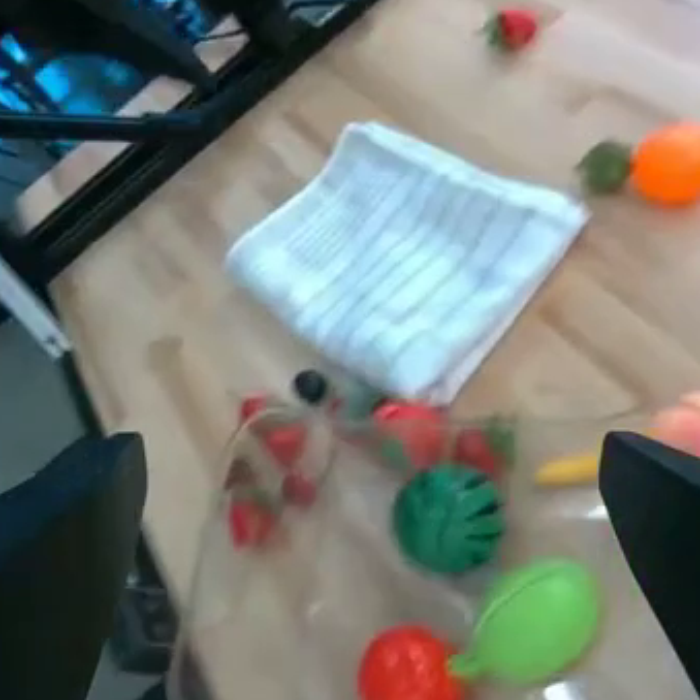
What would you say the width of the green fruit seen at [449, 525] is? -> Best guess: 60 mm.
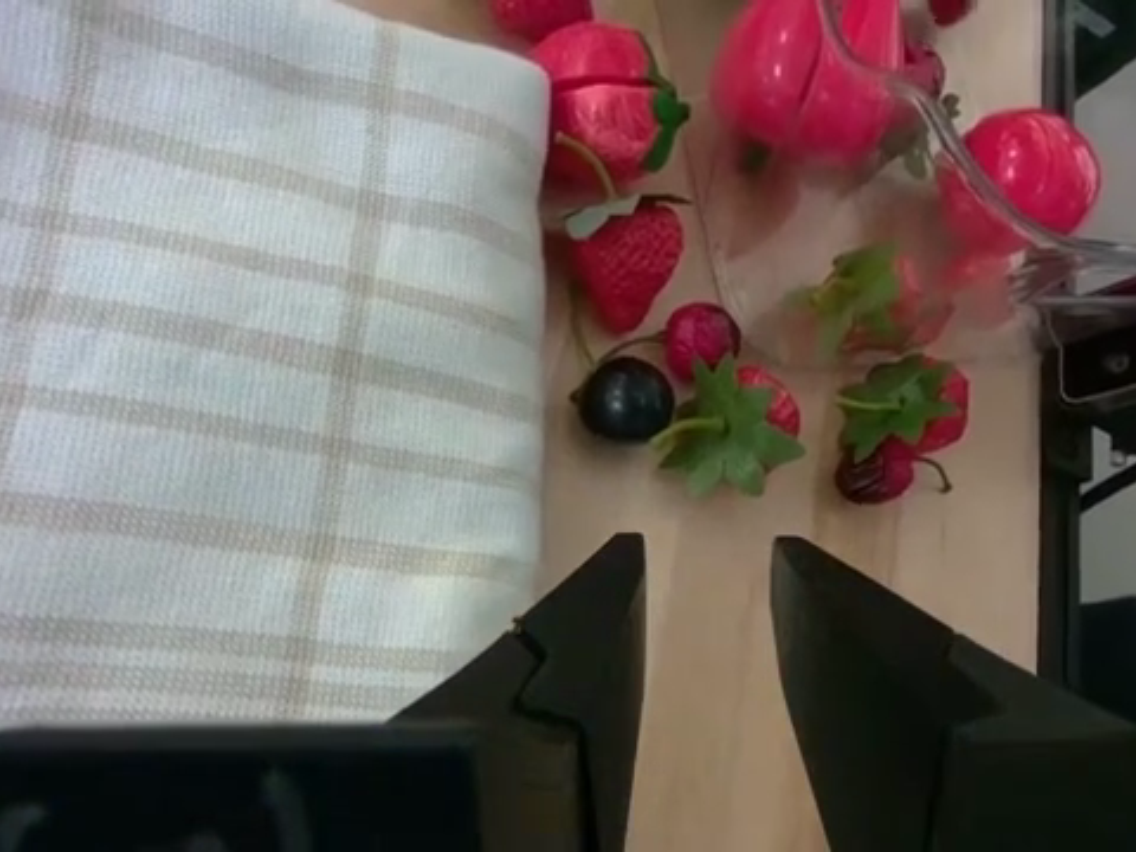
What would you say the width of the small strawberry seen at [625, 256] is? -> Best guess: 32 mm.
